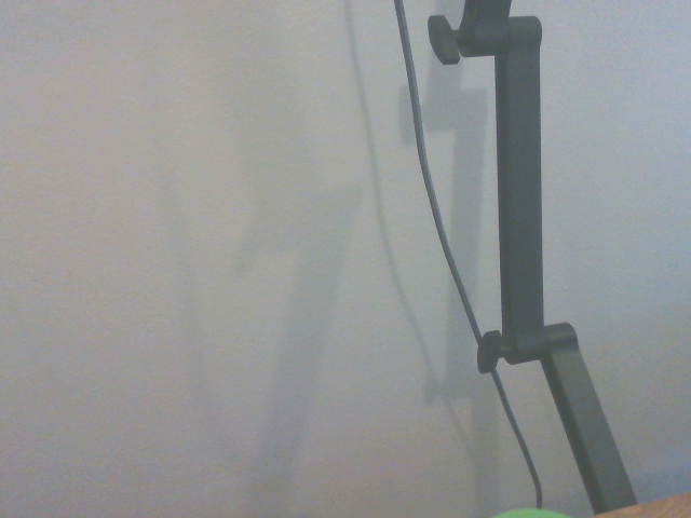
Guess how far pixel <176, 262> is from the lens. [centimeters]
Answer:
About 54.3 cm.
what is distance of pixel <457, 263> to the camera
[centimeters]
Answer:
About 61.0 cm.
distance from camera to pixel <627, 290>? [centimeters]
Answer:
About 68.1 cm.
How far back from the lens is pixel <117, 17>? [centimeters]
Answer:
About 46.5 cm.
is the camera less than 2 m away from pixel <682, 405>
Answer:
Yes.
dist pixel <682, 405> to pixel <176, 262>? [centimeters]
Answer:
About 60.3 cm.
